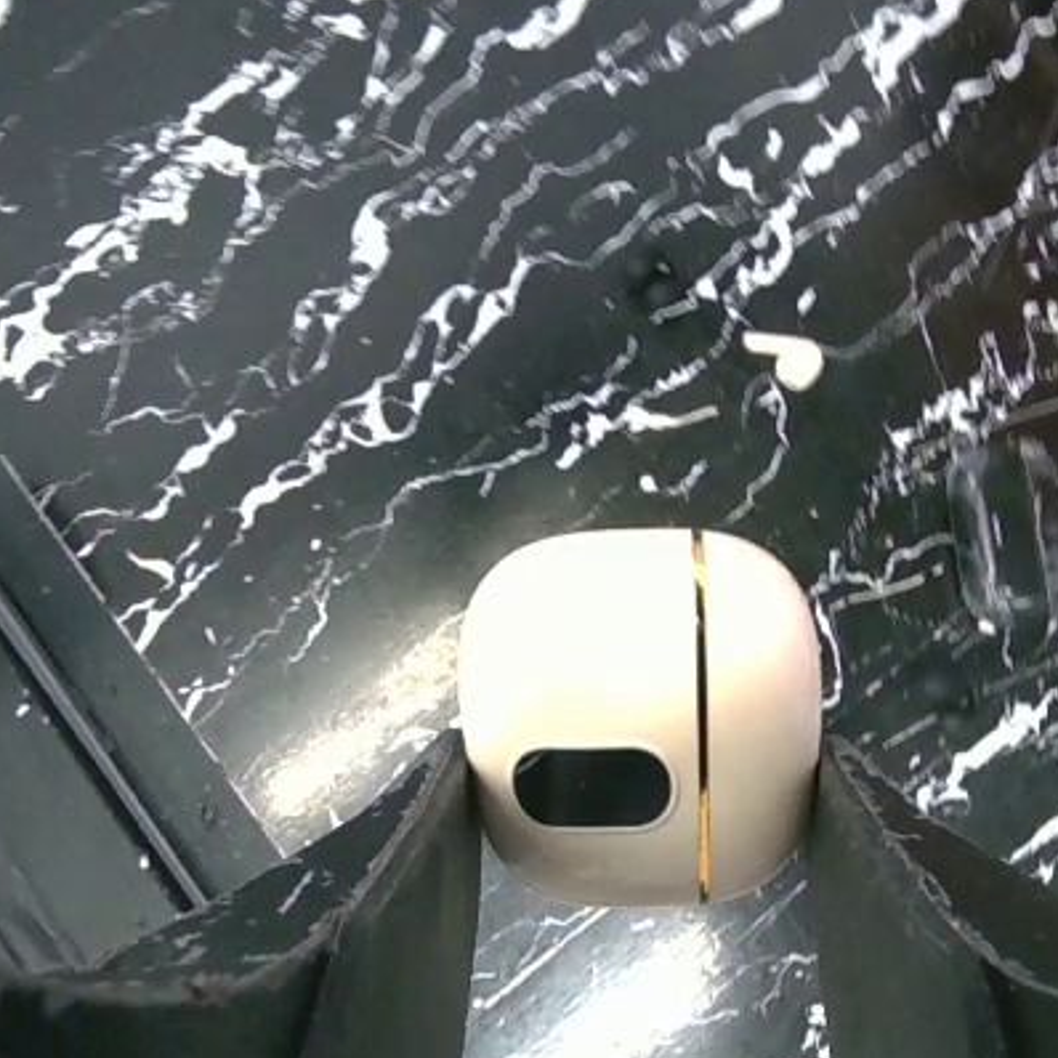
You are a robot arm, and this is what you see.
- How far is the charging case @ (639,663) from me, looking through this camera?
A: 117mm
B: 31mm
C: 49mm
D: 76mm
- A
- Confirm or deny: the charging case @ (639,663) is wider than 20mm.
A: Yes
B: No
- A
